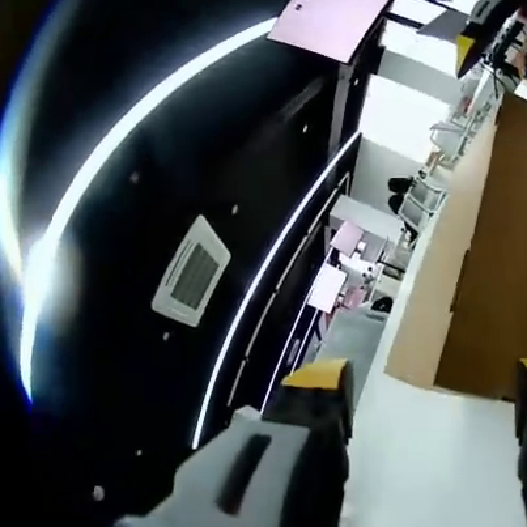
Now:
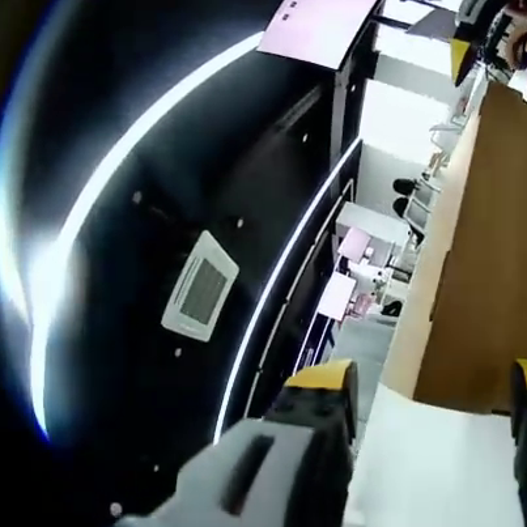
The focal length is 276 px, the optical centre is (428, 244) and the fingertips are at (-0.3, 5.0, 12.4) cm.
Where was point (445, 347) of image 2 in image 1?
[461, 332]
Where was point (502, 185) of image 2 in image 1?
[514, 190]
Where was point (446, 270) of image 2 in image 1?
[465, 267]
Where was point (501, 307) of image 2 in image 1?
[511, 302]
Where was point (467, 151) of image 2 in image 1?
[483, 158]
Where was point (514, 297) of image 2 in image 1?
[522, 294]
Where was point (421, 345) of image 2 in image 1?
[439, 331]
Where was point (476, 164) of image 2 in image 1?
[493, 171]
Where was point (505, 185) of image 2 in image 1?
[517, 191]
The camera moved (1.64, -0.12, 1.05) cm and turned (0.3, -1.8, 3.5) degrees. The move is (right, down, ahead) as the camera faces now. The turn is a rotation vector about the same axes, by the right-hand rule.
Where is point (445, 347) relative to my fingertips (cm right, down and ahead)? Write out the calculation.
Same point in image 1: (461, 332)
Lens distortion: small
Corrected for the turn = (461, 332) rotated by (-0.3, 1.8, -3.5) degrees = (475, 332)
Parallax in x = 475 - 445 = 30 px
Pixels from centre = 475 - 428 = 47 px
Depth = (focal length * move right - pixels from centre * move ahead) / parallax = (276 * 1.64 - 47 * 1.05) / 30 = (452.64 - 49.35) / 30 = 403.29 / 30 = 13.4 cm
Right of the camera ~ 0.9 cm
Down from the camera ~ 5.3 cm
From the fingertips = (right, down, depth) - fingertips = (0.9, 5.3, 13.4) - (-0.3, 5.0, 12.4) = (1.2, 0.3, 1.0) cm
Between the fingers? maybe
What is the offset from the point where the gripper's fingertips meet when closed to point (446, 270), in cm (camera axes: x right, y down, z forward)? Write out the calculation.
Same point in image 1: (465, 267)
Lens distortion: small
Corrected for the turn = (465, 267) rotated by (-0.3, 1.8, -3.5) degrees = (475, 266)
Parallax in x = 475 - 446 = 29 px
Pixels from centre = 475 - 428 = 47 px
Depth = (focal length * move right - pixels from centre * move ahead) / parallax = (276 * 1.64 - 47 * 1.05) / 29 = (452.64 - 49.35) / 29 = 403.29 / 29 = 13.9 cm
Right of the camera = (x - centre x) * depth / focal length = (446 - 428) * 13.9 / 276 = 0.9 cm
Down from the camera = (y - centre y) * depth / focal length = (270 - 244) * 13.9 / 276 = 1.3 cm
From the fingertips = (right, down, depth) - fingertips = (0.9, 1.3, 13.9) - (-0.3, 5.0, 12.4) = (1.2, -3.7, 1.5) cm
Between the fingers? no
